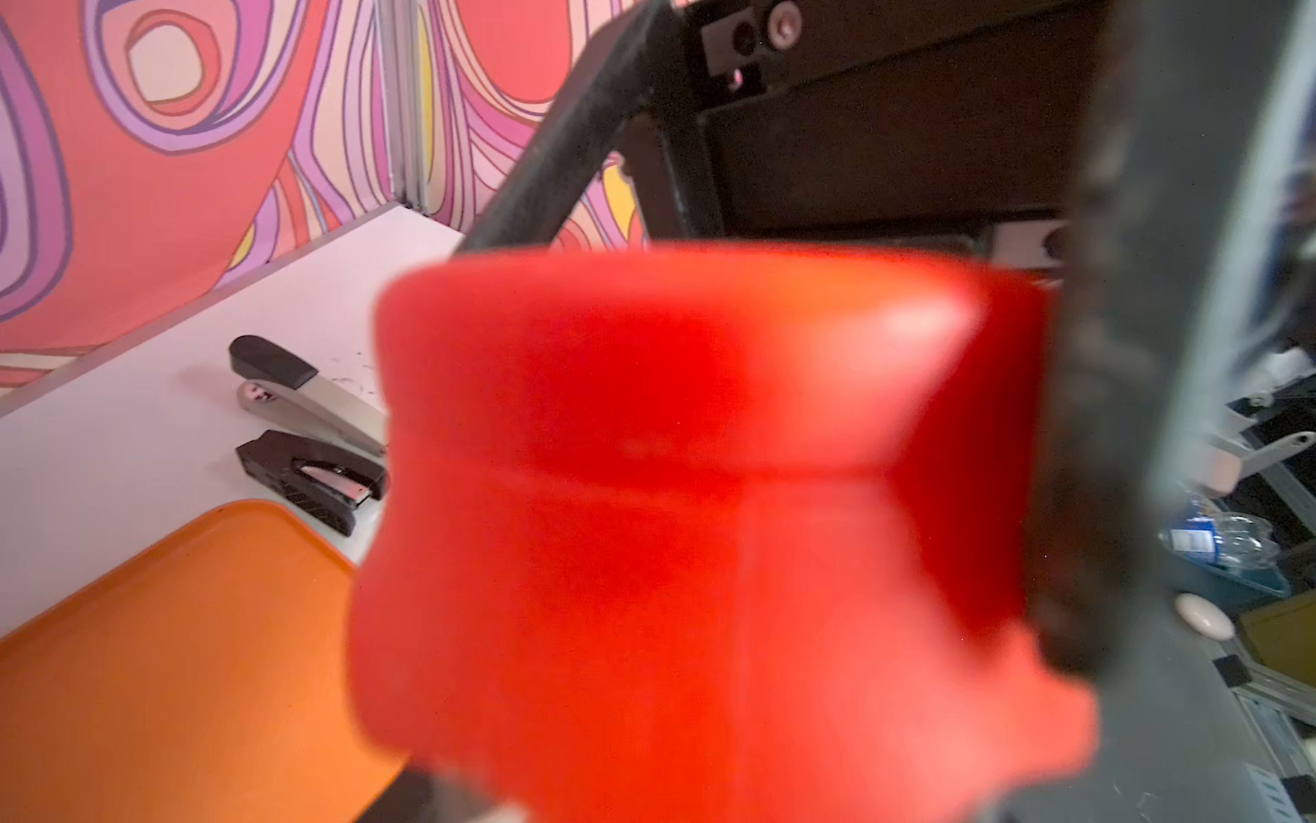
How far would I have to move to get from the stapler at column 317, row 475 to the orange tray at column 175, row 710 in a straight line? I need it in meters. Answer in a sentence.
distance from the stapler at column 317, row 475 to the orange tray at column 175, row 710 is roughly 0.151 m
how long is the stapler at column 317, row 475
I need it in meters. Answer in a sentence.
Measured along its longest side, the stapler at column 317, row 475 is about 0.098 m.
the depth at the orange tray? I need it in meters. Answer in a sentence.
From the lens, the orange tray is about 0.274 m away.
